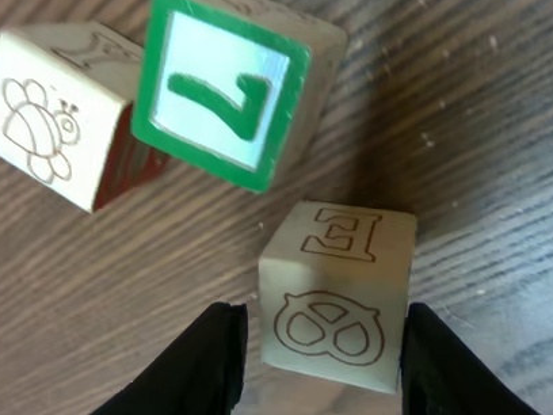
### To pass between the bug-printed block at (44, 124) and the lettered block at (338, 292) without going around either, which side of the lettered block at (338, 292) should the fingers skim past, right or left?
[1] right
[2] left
2

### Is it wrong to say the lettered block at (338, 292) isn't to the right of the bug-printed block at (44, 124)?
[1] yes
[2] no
1

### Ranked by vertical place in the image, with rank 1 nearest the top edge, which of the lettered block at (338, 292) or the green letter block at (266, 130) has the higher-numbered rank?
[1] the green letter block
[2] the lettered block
2

